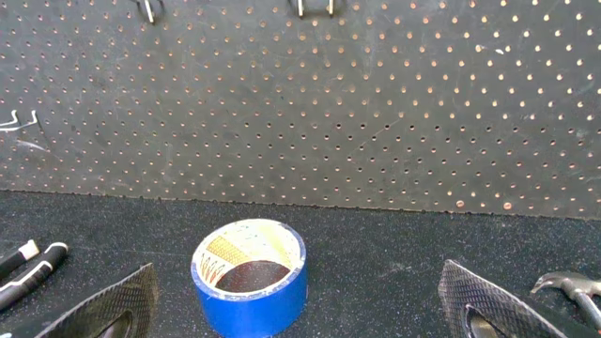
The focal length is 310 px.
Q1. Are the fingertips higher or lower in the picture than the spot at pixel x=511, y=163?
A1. Lower.

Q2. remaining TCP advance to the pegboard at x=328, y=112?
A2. About 0.248 meters.

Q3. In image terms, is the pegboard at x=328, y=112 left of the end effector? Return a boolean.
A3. false

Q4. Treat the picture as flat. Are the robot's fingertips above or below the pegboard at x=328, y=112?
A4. Below.

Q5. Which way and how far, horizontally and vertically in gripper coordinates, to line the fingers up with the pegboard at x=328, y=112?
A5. 0.026 meters to the right and 0.026 meters down.

